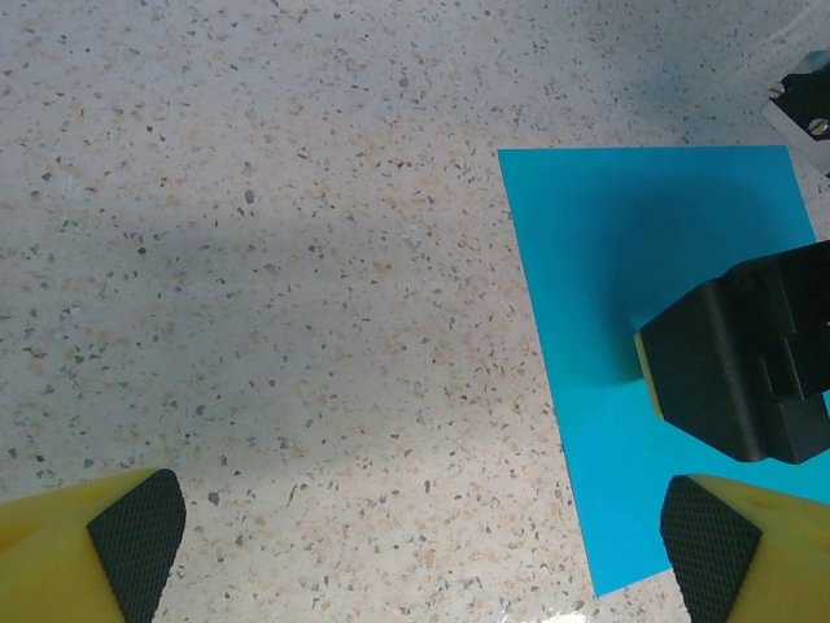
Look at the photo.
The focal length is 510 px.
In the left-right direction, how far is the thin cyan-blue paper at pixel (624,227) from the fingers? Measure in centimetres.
Right: 9.5 centimetres.
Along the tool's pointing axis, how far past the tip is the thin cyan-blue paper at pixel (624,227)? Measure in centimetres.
16.5 centimetres.
